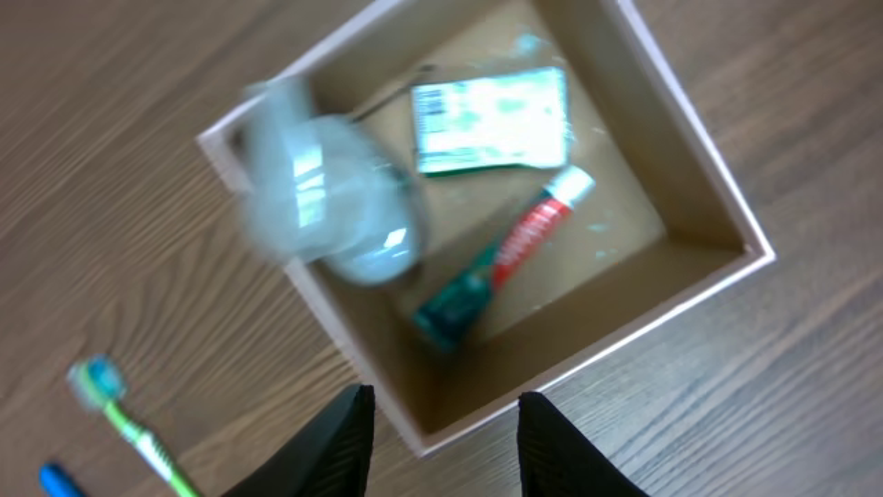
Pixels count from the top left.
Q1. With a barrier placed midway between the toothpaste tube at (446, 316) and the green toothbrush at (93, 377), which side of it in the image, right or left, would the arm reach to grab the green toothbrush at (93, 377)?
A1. left

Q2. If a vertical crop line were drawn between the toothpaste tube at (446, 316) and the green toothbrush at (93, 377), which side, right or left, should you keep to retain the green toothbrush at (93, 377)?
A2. left

